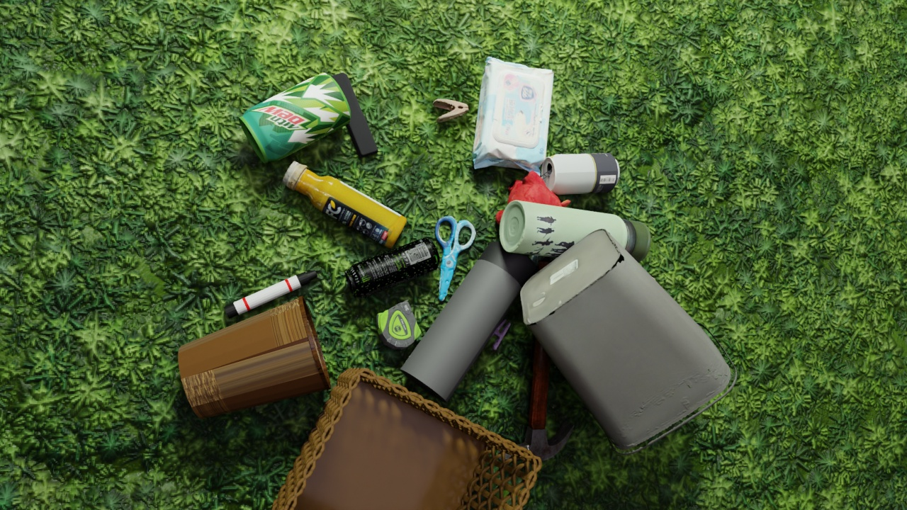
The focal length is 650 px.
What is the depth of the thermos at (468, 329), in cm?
96.3
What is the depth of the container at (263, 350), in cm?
86.7
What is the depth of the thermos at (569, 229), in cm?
97.2
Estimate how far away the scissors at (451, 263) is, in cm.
101.0
